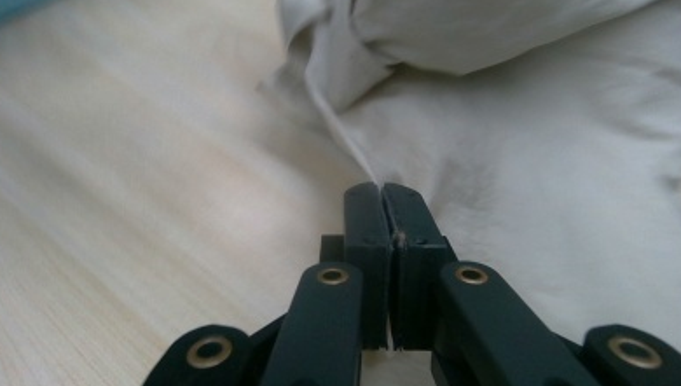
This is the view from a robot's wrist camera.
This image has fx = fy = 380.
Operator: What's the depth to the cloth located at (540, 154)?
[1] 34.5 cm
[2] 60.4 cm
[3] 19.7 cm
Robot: 3
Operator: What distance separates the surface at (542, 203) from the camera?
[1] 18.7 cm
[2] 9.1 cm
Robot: 1
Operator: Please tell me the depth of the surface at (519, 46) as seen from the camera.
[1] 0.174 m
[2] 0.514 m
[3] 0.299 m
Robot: 1
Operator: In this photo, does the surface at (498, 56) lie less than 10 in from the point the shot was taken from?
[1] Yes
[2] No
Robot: 1
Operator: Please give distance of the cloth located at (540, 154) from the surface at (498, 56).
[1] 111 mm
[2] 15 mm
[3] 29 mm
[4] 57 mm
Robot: 4
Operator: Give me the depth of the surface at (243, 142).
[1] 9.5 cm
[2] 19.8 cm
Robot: 2
